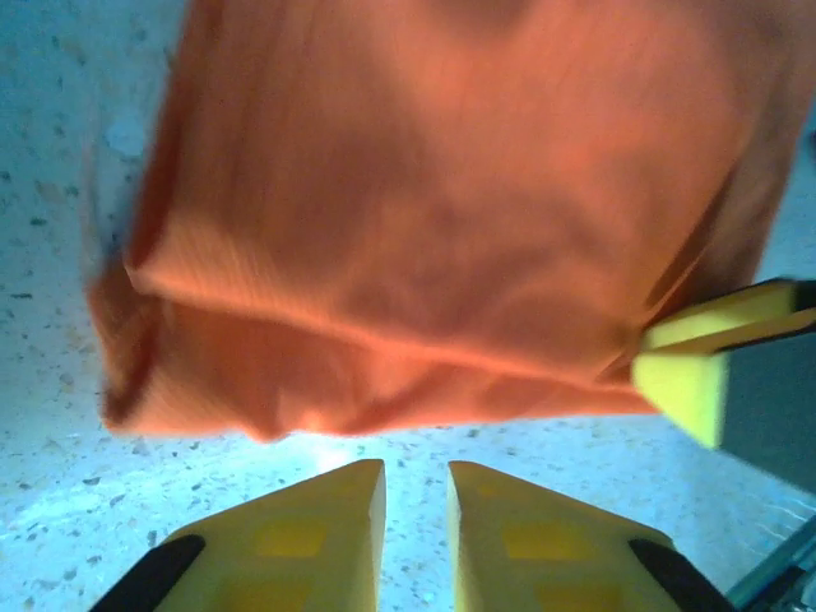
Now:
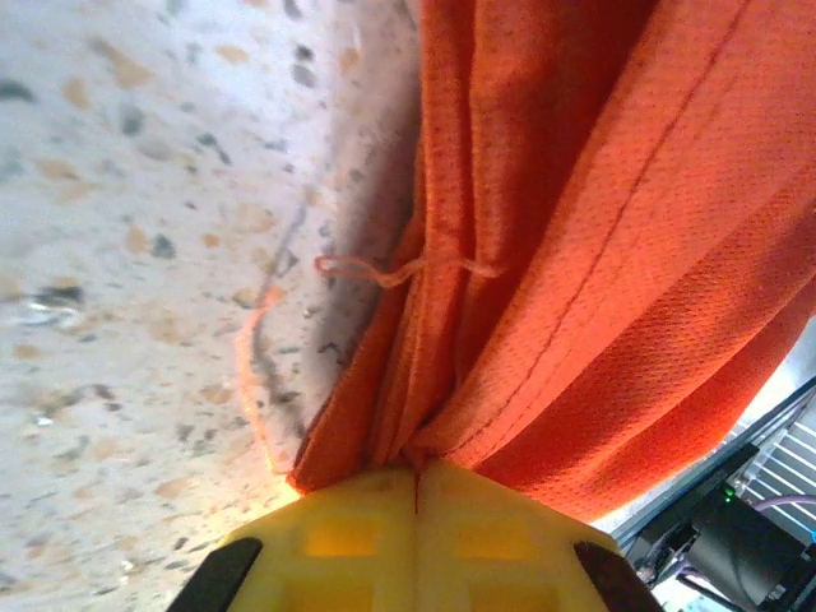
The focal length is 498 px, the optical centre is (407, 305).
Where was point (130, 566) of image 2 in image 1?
out of view
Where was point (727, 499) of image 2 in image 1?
out of view
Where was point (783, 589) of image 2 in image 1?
out of view
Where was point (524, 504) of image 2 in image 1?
on the gripper
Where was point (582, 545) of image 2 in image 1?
on the gripper
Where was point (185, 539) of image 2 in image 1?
out of view
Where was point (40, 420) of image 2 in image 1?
out of view
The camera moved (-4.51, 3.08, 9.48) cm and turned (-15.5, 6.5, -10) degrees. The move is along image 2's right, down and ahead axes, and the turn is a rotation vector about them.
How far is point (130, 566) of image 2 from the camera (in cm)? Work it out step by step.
In image 1: out of view, so can't triangulate
Depth by eye ≈ 6.7 cm
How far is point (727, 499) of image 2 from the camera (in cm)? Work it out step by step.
In image 1: out of view, so can't triangulate
Depth by eye ≈ 36.1 cm
